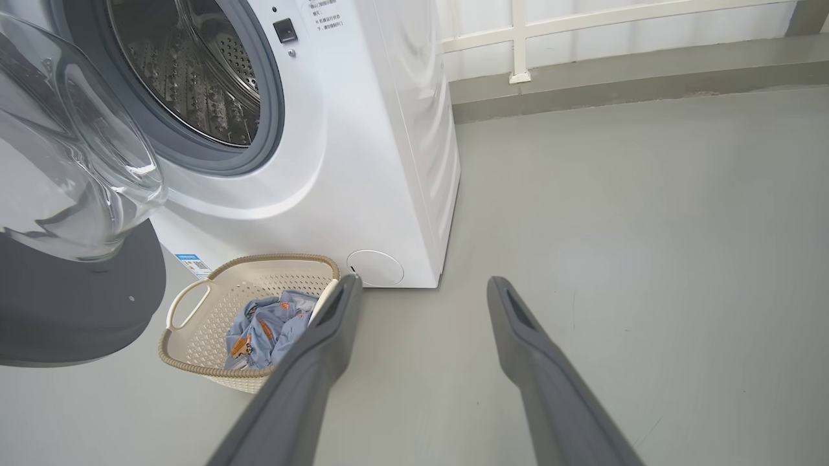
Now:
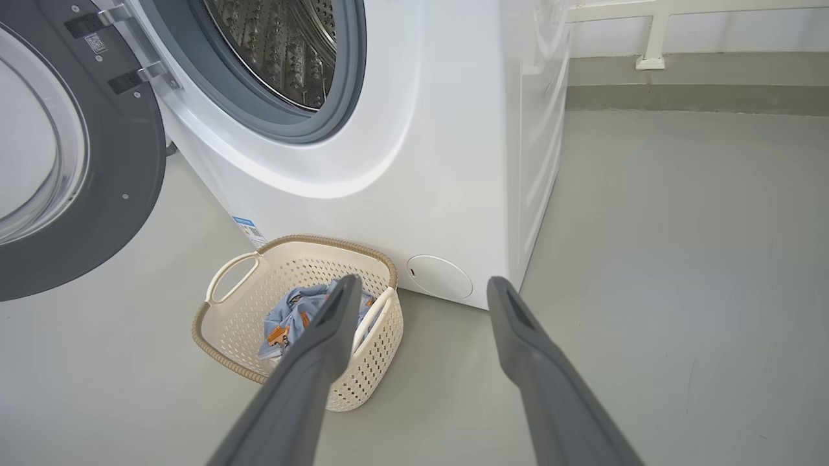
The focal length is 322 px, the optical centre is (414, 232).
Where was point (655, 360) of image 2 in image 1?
[544, 296]
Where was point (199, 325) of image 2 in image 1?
[165, 349]
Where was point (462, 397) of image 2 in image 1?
[408, 358]
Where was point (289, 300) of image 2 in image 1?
[246, 312]
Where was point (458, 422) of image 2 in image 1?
[407, 378]
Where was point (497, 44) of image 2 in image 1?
[375, 85]
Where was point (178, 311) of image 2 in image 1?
[129, 358]
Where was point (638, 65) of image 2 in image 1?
[511, 80]
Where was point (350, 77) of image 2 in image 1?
[274, 116]
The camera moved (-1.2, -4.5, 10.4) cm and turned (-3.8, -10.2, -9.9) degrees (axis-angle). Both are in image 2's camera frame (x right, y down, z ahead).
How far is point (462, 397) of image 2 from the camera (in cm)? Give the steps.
In image 1: (408, 358)
Lens distortion: small
With the camera's turn undone = (408, 358) rotated by (3.8, 10.2, 9.9) degrees = (445, 337)
Disparity in y = 337 - 397 = -60 px
Pixels from centre = 337 - 232 = 105 px
Depth = (focal length * move down - pixels from centre * move ahead) / disparity = (322 * (-4.5) - 105 * 10.4) / (-60) = (-1449 - 1092) / (-60) = -2541 / (-60) = 42.4 cm
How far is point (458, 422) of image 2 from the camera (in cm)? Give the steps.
In image 1: (407, 378)
Lens distortion: small
With the camera's turn undone = (407, 378) rotated by (3.8, 10.2, 9.9) degrees = (441, 355)
Disparity in y = 355 - 422 = -67 px
Pixels from centre = 355 - 232 = 123 px
Depth = (focal length * move down - pixels from centre * move ahead) / disparity = (322 * (-4.5) - 123 * 10.4) / (-67) = (-1449 - 1279.2) / (-67) = -2728.2 / (-67) = 40.7 cm
